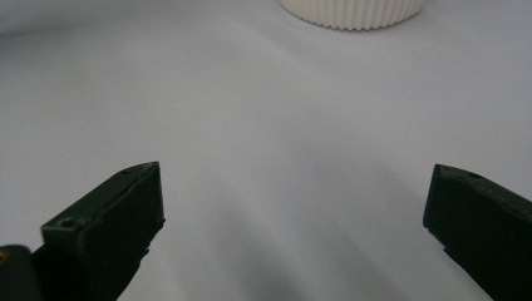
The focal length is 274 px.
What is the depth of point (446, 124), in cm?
16.2
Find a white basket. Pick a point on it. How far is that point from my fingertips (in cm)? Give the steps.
Where the fingertips would meet: pixel (287, 166), depth ≈ 11.2 cm
White basket: pixel (351, 14), depth ≈ 21.9 cm
Ahead = object depth − fingertip depth = 21.9 − 11.2 = 10.7 cm
Right of the fingertips ≈ 6.1 cm
Down from the fingertips ≈ -11.6 cm
Straight-line distance = √(ahead² + right² + down²) = √(10.7² + 6.1² + (-11.6)²) = 16.9 cm
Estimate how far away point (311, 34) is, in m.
0.240
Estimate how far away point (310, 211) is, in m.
0.139
